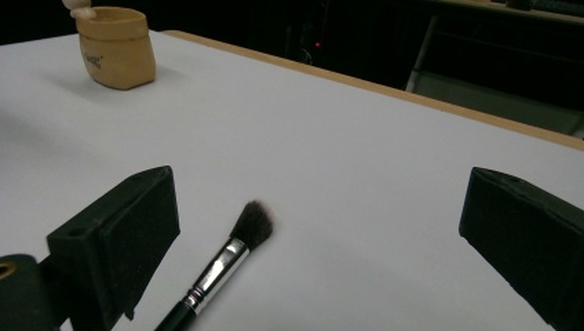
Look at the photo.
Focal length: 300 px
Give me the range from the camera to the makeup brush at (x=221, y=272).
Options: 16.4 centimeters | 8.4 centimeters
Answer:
16.4 centimeters
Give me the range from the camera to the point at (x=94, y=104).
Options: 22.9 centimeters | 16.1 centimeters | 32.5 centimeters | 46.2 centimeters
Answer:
32.5 centimeters
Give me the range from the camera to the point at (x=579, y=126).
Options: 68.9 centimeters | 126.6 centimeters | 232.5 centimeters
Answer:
126.6 centimeters
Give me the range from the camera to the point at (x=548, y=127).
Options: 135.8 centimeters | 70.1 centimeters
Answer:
135.8 centimeters
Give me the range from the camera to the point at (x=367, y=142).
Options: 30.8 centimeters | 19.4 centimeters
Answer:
30.8 centimeters
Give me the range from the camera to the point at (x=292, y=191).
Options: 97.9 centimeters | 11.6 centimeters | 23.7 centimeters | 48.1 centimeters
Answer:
23.7 centimeters
